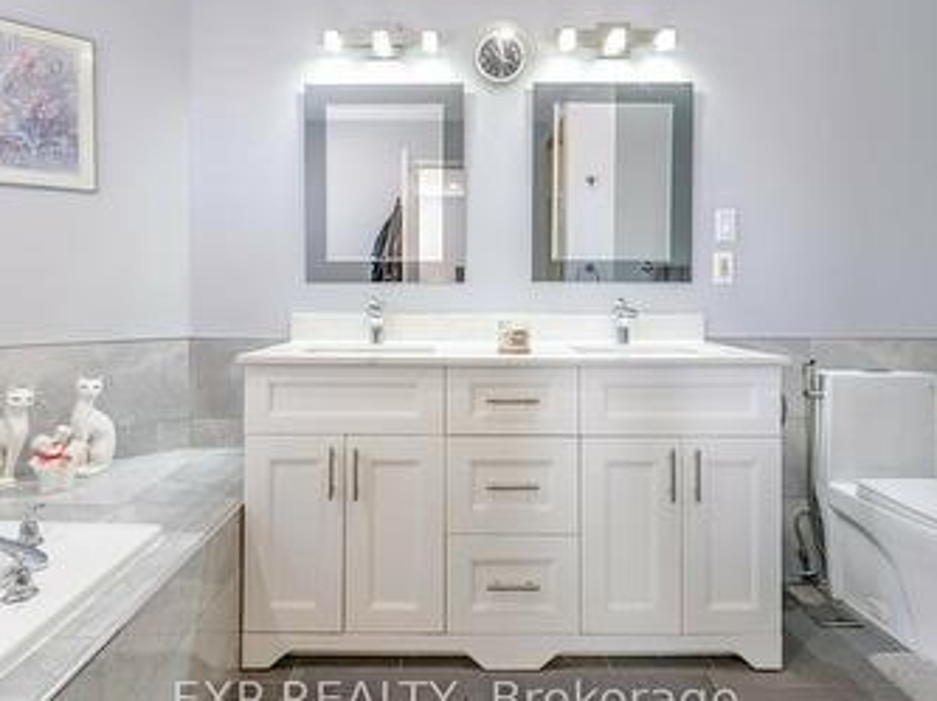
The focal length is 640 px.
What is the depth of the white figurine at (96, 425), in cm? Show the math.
Edges: (86, 376), (98, 473)
Physical span: about 32.6 cm
Apparent span = sqrt((98 - 86)^2 + (473 - 376)^2) = 98 px
Depth = focal length * physical span / apparent span = 640 * 32.6 / 98 = 212.9 cm
